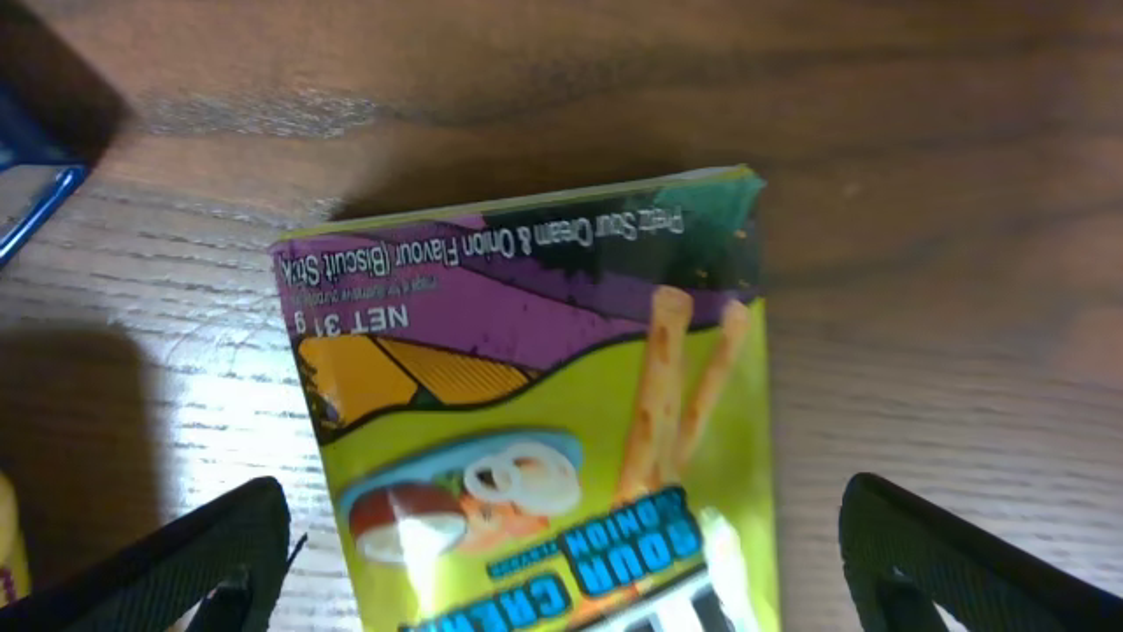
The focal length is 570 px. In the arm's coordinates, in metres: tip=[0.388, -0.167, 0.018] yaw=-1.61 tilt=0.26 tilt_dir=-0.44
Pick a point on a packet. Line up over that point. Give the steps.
Packet: pixel (529, 330)
Spot straight below the gripper: (555, 522)
Offset right in the picture: about -0.004 m
Offset up in the picture: about 0.033 m
Picture right, in the arm's axes = (cos(yaw), sin(yaw)) = (cos(-1.61), sin(-1.61)) = (-0.039, -0.999)
Picture up, in the arm's axes = (-sin(yaw), cos(yaw)) = (0.999, -0.039)
Move = offset right * picture right + offset up * picture up = -0.004 * (-0.039, -0.999) + 0.033 * (0.999, -0.039) = (0.033, 0.003) m
Target = tip + move = (0.388, -0.167) + (0.033, 0.003) = (0.421, -0.164) m
Length of the move = sqrt(0.033^2 + 0.003^2) = 0.033 m
Already lined up (within 0.02 m)? 0.033 >= 0.02, so no
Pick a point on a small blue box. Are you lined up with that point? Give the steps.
Small blue box: pixel (37, 195)
Spot straight below the gripper: (555, 522)
Offset right in the picture: about -0.094 m
Offset up in the picture: about 0.053 m
Picture right, in the arm's axes = (cos(yaw), sin(yaw)) = (cos(-1.61), sin(-1.61)) = (-0.039, -0.999)
Picture up, in the arm's axes = (-sin(yaw), cos(yaw)) = (0.999, -0.039)
Move = offset right * picture right + offset up * picture up = -0.094 * (-0.039, -0.999) + 0.053 * (0.999, -0.039) = (0.057, 0.092) m
Target = tip + move = (0.388, -0.167) + (0.057, 0.092) = (0.445, -0.075) m
Length of the move = sqrt(0.057^2 + 0.092^2) = 0.108 m
Lined up (within 0.02 m)? 0.108 >= 0.02, so no
